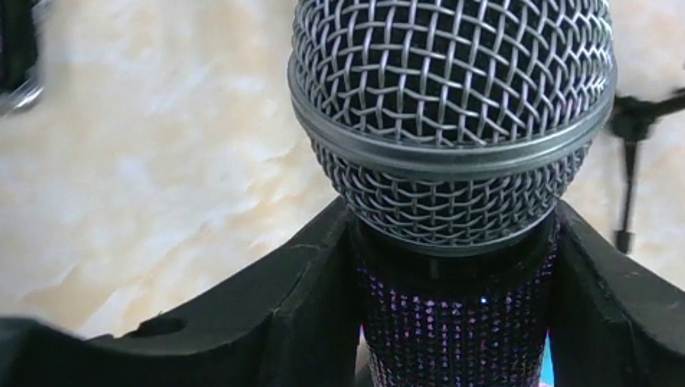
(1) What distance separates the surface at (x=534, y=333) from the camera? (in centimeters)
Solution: 11.9 centimeters
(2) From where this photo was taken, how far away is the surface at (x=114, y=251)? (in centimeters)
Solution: 38.4 centimeters
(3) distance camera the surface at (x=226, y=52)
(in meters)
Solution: 0.425 meters
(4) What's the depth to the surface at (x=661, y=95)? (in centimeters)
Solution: 59.2 centimeters
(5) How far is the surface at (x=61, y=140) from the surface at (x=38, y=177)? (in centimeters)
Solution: 2.4 centimeters
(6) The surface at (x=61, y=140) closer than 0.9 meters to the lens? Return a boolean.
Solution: True
